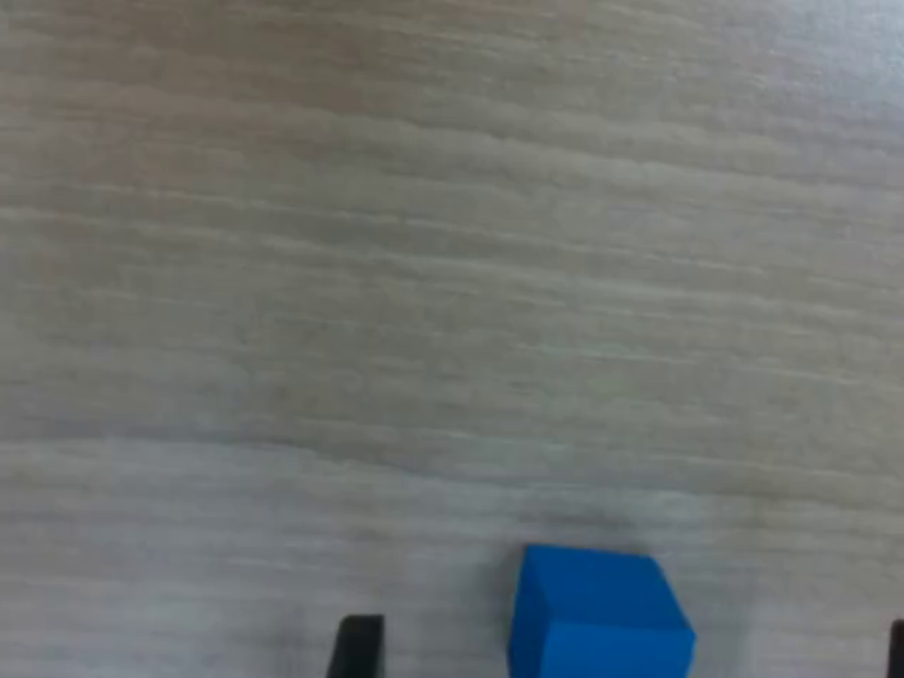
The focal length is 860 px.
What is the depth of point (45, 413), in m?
0.152
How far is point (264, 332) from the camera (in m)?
0.151
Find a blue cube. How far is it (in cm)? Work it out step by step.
Location: (598, 613)
Opposite edges: (514, 611), (681, 611)
Size in the image = 681 - 514 = 167 px
Actual size ≈ 3.1 cm
Depth = focal length * actual size / size in the image = 860 * 3.1 / 167 = 16.0 cm
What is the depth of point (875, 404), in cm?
16.3
